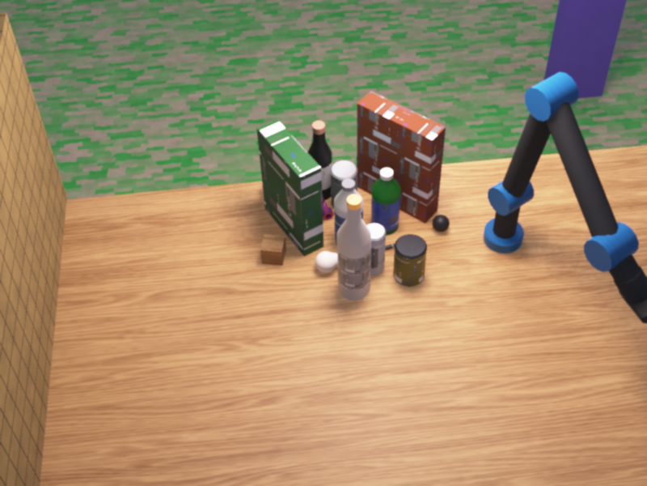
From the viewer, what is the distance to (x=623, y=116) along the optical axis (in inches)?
156.35

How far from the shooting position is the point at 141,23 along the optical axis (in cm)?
446.3

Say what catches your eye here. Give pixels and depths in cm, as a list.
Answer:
- cube (273, 249): 225.6 cm
- bottle (353, 253): 208.8 cm

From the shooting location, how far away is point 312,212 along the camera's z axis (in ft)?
7.248

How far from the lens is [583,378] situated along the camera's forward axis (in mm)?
2065

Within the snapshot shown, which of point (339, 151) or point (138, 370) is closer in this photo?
point (138, 370)

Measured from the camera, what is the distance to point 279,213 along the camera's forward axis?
2.328 metres

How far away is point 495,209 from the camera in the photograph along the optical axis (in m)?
2.215

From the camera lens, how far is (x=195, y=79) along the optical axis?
4190 millimetres

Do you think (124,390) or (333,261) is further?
(333,261)

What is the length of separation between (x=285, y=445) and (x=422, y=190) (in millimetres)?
702

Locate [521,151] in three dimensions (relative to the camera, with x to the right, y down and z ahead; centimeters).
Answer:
(42.4, -19.5, 204.6)

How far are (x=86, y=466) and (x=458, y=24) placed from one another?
305.6 cm

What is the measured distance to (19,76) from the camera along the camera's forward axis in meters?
2.090

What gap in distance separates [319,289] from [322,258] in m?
0.072

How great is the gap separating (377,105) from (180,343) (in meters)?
0.709

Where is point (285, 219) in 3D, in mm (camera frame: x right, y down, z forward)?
(-93, -56, 2312)

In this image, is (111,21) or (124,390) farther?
(111,21)
